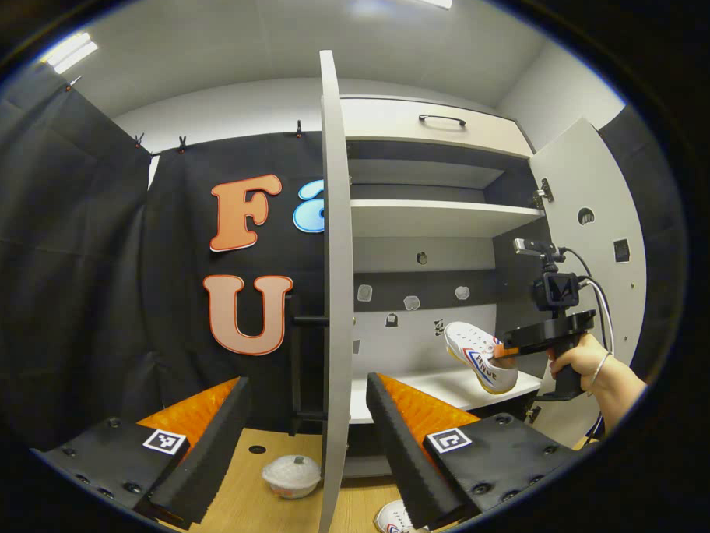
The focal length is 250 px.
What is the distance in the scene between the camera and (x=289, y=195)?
79.9 centimetres

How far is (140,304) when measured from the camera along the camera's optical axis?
63.8 centimetres

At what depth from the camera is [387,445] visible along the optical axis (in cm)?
8.5

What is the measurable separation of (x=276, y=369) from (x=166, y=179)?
97.7cm

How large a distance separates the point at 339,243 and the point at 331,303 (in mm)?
46

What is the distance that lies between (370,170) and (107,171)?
0.942 metres

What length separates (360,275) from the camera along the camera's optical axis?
0.652 metres

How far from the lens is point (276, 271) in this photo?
76.5 cm

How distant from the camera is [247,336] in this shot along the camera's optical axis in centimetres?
73.8

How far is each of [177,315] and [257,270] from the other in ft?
1.203

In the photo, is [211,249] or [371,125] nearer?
[371,125]

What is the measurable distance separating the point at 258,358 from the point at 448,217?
73.5cm

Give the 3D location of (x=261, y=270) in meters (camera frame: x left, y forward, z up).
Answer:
(0.301, 0.761, -0.016)

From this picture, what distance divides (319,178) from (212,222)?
429 millimetres

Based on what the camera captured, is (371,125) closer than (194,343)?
Yes

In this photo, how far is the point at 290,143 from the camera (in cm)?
86.2

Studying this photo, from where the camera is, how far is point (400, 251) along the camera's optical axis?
0.668m

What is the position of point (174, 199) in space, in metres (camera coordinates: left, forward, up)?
(0.692, 0.754, 0.307)

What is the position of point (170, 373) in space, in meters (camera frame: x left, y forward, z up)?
(0.650, 0.643, -0.460)

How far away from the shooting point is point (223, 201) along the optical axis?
0.783 metres
